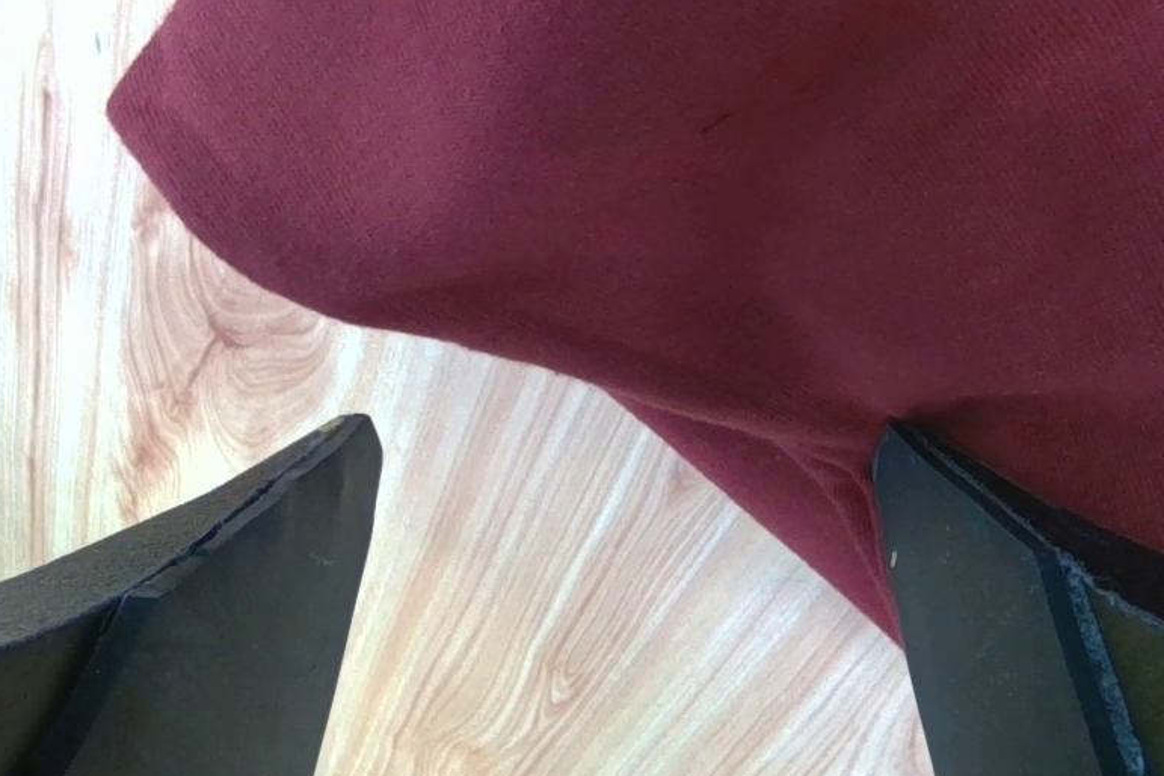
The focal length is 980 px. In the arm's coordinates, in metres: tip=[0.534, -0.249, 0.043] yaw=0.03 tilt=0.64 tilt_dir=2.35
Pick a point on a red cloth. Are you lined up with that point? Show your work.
Red cloth: at (986, 103)
Going straight down, the gripper lands at: (658, 418)
Error right in the image ≈ 0.045 m
Error up in the image ≈ 0.058 m
Image right, in the arm's axes = (cos(yaw), sin(yaw)) = (cos(0.03), sin(0.03)) = (1.000, 0.030)
Image up, in the arm's axes = (-sin(yaw), cos(yaw)) = (-0.030, 1.000)
Move = error right × image right + error up × image up = 0.045 × (1.000, 0.030) + 0.058 × (-0.030, 1.000) = (0.043, 0.059) m
Goal = tip + move = (0.534, -0.249) + (0.043, 0.059) = (0.577, -0.190) m
Distance to move = √(0.043² + 0.059²) = 0.073 m
Lined up (within 0.02 m)? 0.073 ≥ 0.02, so no
